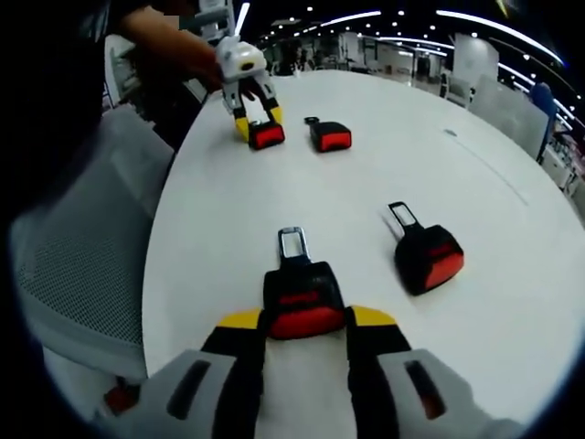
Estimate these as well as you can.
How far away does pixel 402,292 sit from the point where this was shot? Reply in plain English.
Depth: 0.126 meters.

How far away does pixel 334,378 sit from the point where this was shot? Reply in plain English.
Depth: 0.093 meters.

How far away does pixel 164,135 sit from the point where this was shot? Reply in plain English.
Depth: 0.921 meters.

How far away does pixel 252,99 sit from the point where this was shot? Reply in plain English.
Depth: 0.335 meters.

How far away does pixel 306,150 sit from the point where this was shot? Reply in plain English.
Depth: 0.272 meters.

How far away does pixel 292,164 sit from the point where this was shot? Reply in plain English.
Depth: 0.250 meters.

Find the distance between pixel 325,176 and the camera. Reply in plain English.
It's about 0.224 meters away.

